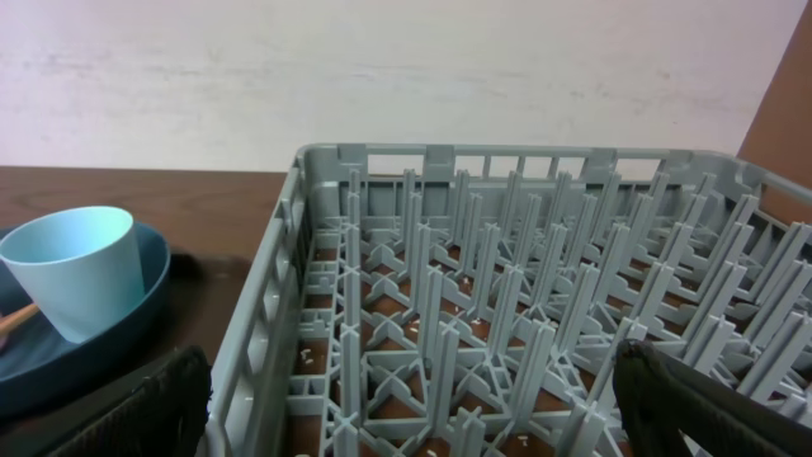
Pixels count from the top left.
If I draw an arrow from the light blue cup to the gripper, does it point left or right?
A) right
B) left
A)

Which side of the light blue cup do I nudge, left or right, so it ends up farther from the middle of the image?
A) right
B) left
A)

